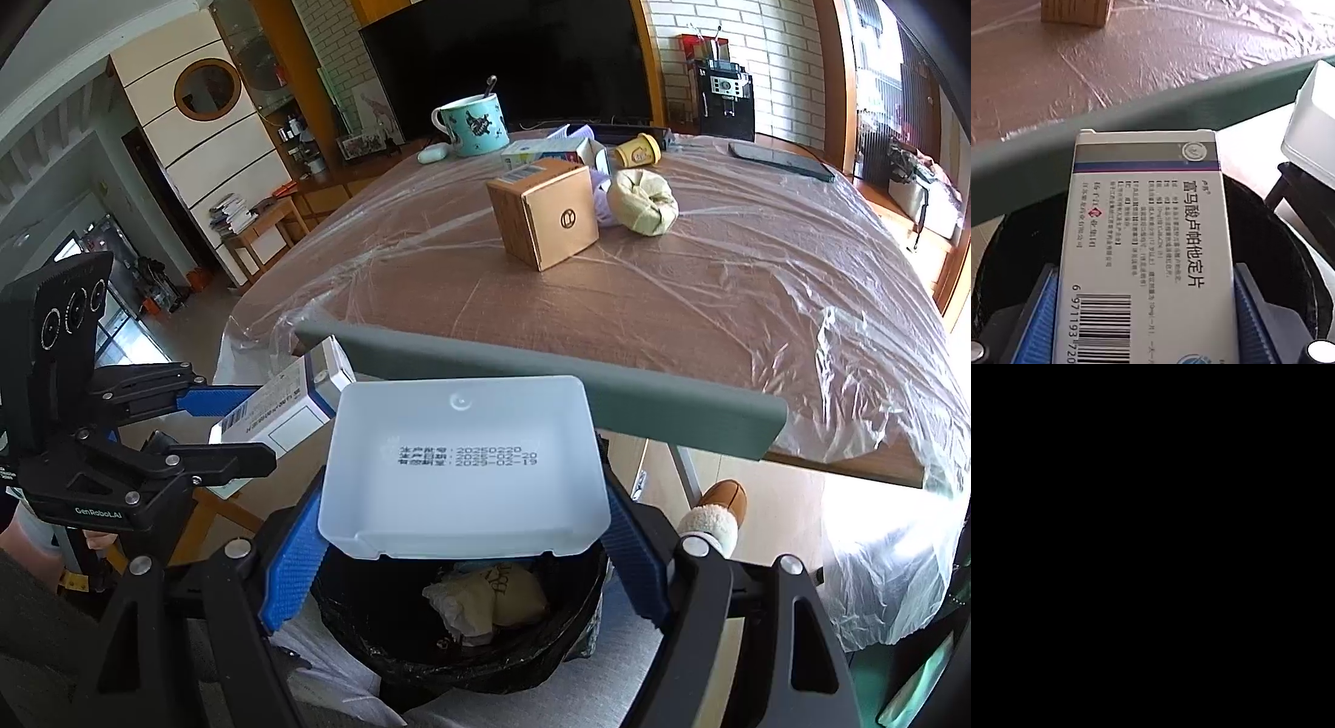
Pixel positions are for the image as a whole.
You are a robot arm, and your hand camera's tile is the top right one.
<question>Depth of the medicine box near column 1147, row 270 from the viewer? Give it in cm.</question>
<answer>11.4 cm.</answer>
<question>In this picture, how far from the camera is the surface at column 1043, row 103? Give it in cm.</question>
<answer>20.2 cm.</answer>
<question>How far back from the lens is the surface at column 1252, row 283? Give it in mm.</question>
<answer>108 mm.</answer>
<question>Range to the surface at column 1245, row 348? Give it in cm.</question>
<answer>9.6 cm.</answer>
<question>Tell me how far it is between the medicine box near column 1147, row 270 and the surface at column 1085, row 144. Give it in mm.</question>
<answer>52 mm.</answer>
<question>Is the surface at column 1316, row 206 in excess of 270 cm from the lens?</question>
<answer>No.</answer>
